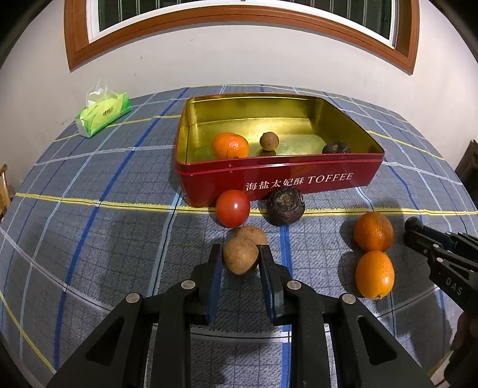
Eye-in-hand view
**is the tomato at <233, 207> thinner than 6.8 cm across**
Yes

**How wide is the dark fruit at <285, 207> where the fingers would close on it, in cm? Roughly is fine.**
3

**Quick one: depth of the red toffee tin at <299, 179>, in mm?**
168

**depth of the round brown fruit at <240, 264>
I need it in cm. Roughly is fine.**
11

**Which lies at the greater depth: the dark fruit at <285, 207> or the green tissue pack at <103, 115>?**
green tissue pack

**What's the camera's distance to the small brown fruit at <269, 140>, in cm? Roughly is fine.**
22

